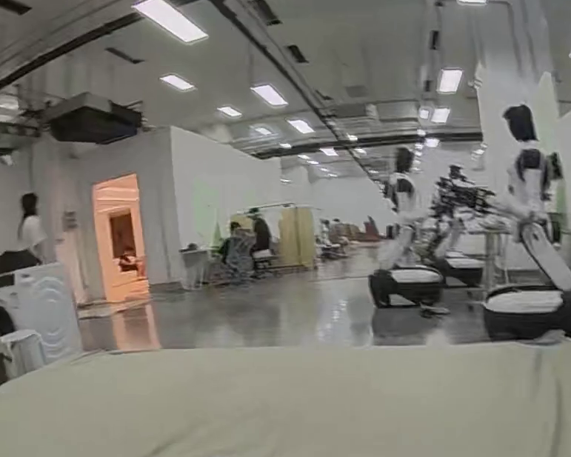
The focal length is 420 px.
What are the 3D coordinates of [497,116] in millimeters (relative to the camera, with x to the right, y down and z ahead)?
(3044, -1846, 5771)

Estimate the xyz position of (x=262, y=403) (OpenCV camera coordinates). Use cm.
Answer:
(-5.1, 34.0, 78.2)

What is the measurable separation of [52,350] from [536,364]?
3077mm

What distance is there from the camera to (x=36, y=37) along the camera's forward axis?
6639 mm

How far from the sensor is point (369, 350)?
1.084m

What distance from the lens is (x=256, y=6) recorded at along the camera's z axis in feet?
25.007

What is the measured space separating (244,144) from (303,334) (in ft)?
22.166

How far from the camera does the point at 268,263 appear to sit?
27.024ft

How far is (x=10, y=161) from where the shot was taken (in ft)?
24.181

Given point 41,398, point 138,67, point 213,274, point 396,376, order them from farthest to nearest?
point 138,67, point 213,274, point 41,398, point 396,376

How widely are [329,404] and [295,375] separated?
0.706 ft

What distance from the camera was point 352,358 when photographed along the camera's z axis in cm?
101.9

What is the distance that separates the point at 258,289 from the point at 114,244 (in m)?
3.720

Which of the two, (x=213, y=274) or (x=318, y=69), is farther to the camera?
(x=318, y=69)

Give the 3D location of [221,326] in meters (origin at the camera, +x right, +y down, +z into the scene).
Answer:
(-0.715, 1.048, 4.545)

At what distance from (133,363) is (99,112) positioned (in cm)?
682.7

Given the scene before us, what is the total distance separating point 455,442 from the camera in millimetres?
525

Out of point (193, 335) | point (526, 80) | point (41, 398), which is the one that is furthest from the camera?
point (526, 80)

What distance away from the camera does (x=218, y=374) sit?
3.307 ft

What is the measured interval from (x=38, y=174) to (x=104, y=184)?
4.588 feet

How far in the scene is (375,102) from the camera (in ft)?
29.865

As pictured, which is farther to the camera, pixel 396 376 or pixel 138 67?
pixel 138 67

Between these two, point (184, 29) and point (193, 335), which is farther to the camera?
point (184, 29)
